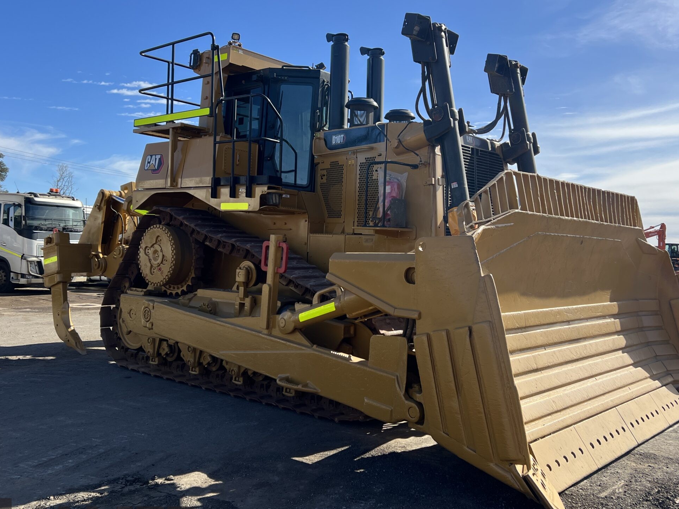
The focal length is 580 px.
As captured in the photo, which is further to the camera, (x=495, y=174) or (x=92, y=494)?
(x=495, y=174)

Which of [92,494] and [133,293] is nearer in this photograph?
[92,494]

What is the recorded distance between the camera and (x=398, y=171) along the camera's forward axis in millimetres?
5596

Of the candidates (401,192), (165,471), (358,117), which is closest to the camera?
(165,471)

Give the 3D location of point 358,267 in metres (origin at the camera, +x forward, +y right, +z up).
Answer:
(4.05, 0.13, -0.09)

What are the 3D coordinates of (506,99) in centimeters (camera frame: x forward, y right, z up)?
(641, 186, 173)

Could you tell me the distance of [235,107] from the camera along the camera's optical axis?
6076 mm

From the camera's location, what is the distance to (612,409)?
4.22m

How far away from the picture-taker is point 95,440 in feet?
15.6

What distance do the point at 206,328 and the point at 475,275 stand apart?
3.40 metres

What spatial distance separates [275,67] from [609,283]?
172 inches

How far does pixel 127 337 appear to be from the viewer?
23.8ft

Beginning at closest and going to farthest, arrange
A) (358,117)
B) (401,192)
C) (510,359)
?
1. (510,359)
2. (401,192)
3. (358,117)

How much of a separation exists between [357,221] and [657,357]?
3.09 meters

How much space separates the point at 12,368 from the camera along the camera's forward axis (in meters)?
7.39

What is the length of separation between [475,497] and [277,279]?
2.49 m

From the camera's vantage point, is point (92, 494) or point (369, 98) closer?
point (92, 494)

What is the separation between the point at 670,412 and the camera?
476cm

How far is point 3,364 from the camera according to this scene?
299 inches

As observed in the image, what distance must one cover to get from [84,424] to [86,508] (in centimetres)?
179

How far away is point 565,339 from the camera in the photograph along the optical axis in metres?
4.24

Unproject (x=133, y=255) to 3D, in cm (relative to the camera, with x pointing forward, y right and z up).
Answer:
(742, -258, -1)

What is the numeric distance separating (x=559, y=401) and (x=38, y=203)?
18185 millimetres
